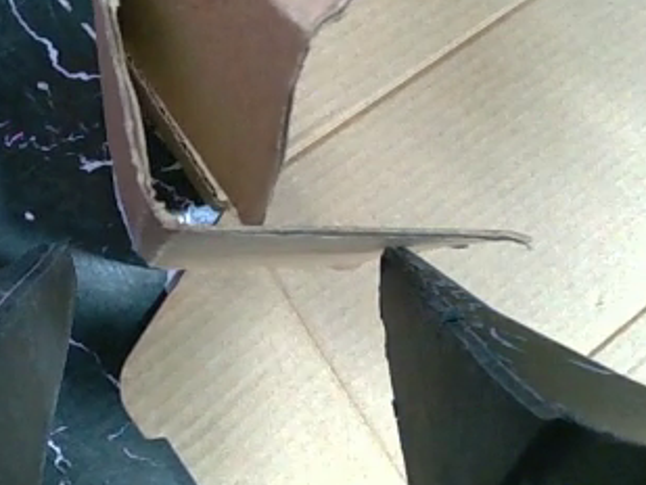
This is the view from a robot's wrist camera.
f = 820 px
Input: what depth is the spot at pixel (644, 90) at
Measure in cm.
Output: 24.3 cm
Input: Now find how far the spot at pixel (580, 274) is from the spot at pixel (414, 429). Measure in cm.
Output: 12.5 cm
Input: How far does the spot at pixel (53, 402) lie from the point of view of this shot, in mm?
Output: 137 mm
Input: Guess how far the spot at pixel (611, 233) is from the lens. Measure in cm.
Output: 23.9 cm
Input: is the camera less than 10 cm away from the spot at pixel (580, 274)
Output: no
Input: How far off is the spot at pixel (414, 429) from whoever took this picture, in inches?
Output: 4.9 in
